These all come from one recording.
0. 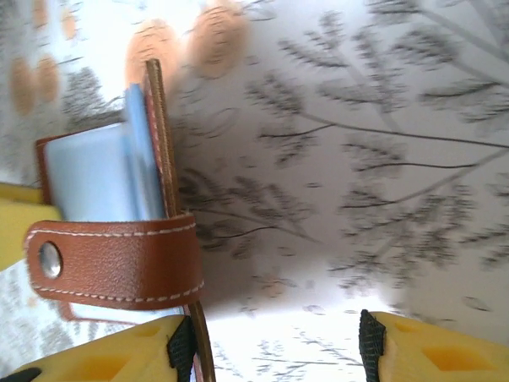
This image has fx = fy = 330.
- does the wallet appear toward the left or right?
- left
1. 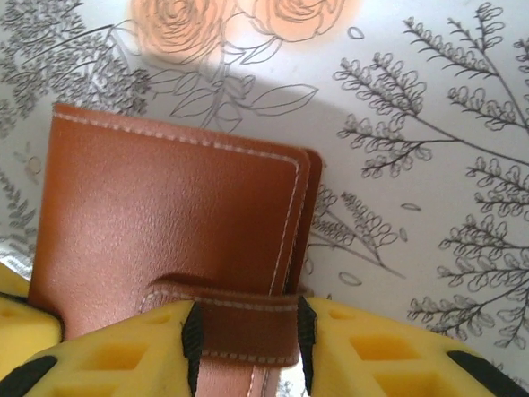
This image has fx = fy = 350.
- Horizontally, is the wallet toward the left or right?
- left
